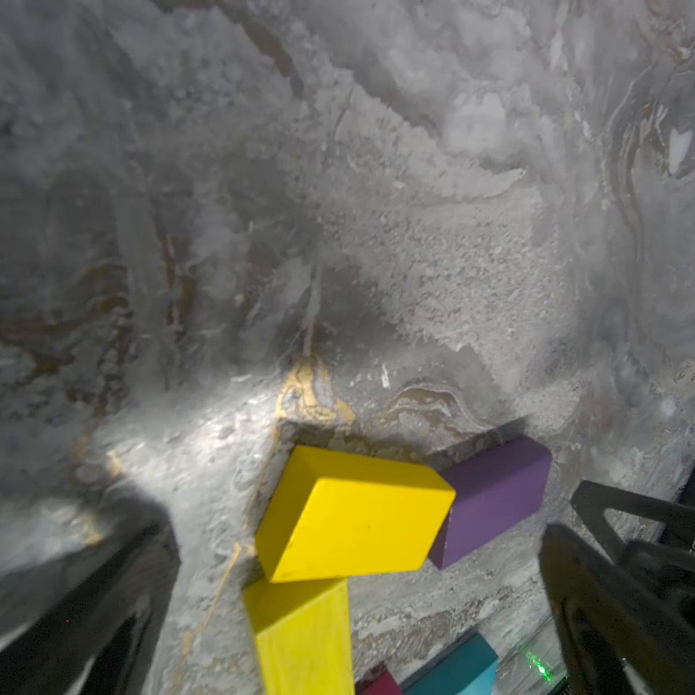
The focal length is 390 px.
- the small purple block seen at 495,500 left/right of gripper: right
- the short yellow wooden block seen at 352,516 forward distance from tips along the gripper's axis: 0.5 inches
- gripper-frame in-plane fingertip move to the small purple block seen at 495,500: 2.1 inches to the right, then 1.4 inches down
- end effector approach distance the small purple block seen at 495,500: 1.7 inches
